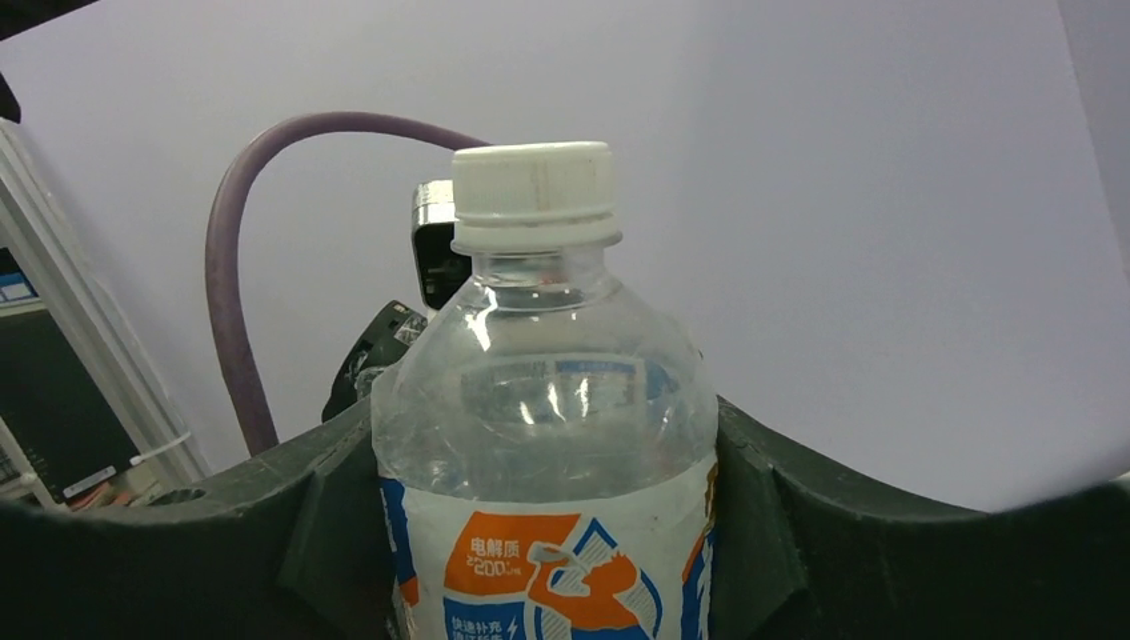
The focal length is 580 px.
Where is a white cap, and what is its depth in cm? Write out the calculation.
Location: (535, 206)
Edge pixels: (455, 202), (612, 193)
Span in the image = sqrt((612 - 455)**2 + (202 - 193)**2) = 157 px
Actual span ~ 2.8 cm
Distance from the camera = focal length * actual span / span in the image = 580 * 2.8 / 157 = 10.3 cm
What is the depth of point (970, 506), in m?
0.698
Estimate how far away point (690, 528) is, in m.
0.099
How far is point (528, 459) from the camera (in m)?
0.092
